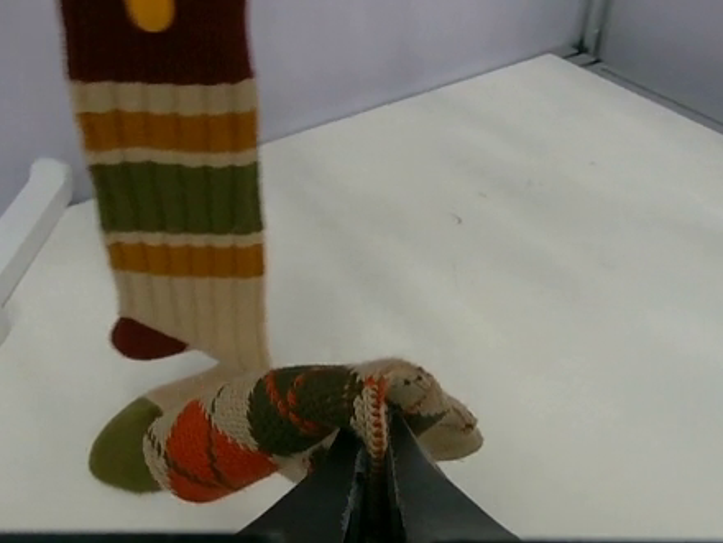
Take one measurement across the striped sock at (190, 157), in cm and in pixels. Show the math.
True span: about 6.6 cm
Edges: (87, 169), (257, 150)
Span in pixels = sqrt((257 - 87)^2 + (169 - 150)^2) = 171 px
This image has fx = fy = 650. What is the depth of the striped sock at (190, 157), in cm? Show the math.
Distance = focal length * true span / span in pixels = 650 * 6.6 / 171 = 25.1 cm
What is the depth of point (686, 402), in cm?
38.0
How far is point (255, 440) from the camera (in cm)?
14.7
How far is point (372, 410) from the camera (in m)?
0.126
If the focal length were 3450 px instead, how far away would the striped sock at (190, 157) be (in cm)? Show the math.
Distance = focal length * true span / span in pixels = 3450 * 6.6 / 171 = 133.2 cm
